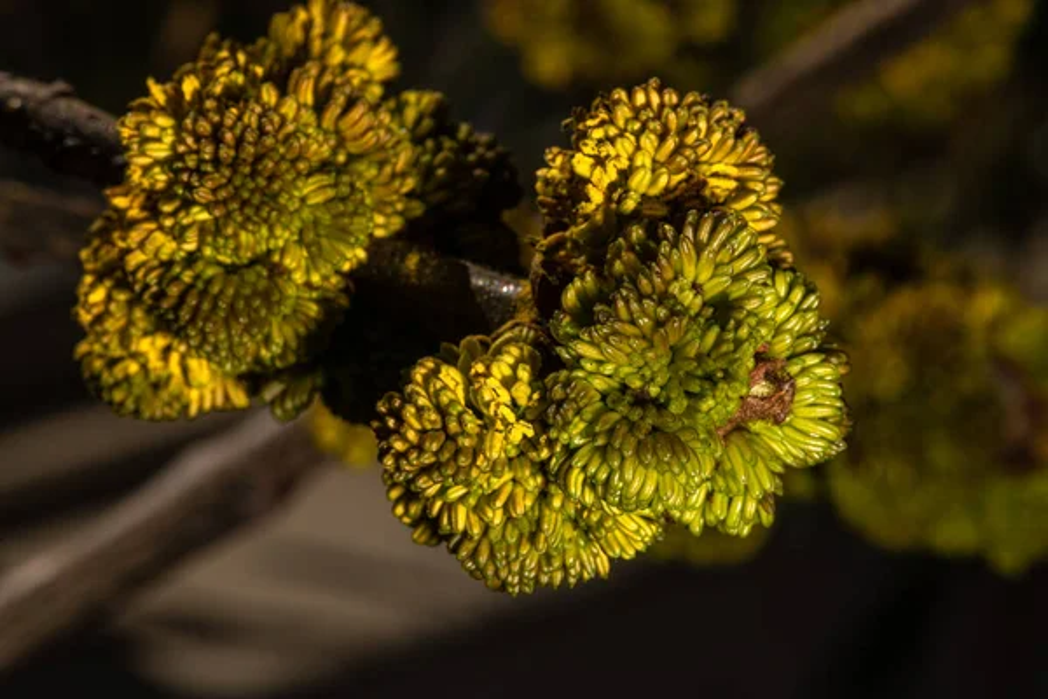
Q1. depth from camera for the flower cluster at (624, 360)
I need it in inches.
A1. Around 3.1 inches

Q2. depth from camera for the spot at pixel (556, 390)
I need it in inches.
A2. Around 3.1 inches

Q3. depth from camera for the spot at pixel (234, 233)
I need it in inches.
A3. Around 3.4 inches

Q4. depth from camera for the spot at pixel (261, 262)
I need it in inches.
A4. Around 3.5 inches

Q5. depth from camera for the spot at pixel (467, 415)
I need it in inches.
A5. Around 3.2 inches

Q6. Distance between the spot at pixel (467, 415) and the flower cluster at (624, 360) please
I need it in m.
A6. Around 0.009 meters

